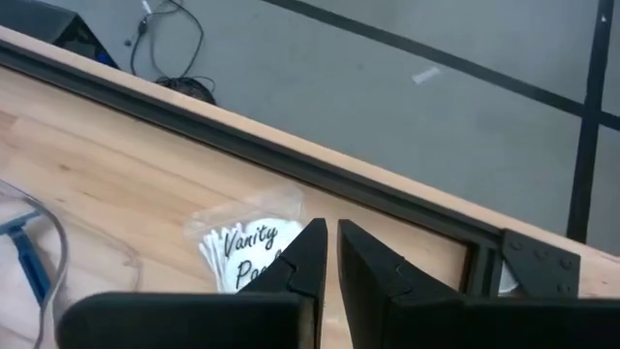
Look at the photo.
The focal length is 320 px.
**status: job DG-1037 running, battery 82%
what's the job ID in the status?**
The job ID is DG-1037.

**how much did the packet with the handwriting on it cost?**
Can't tell the price from this photo.

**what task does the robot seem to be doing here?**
Probably picking up or sorting small packaged items

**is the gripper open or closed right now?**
It looks nearly closed, with just a narrow gap between the fingers.

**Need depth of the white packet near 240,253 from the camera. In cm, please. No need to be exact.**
24 centimetres

